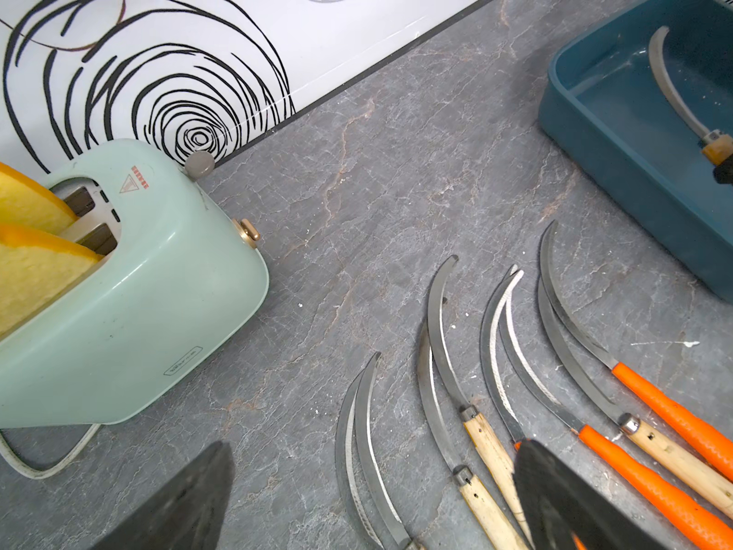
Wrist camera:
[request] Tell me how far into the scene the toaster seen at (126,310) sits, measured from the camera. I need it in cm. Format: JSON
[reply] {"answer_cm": 22}
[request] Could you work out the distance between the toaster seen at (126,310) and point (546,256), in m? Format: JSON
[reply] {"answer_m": 0.40}
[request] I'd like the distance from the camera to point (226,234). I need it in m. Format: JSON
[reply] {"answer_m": 0.28}
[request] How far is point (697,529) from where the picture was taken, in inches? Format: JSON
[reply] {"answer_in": 10}
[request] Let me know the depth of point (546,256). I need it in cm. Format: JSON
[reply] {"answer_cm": 35}
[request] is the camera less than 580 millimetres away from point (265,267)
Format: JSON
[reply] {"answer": true}
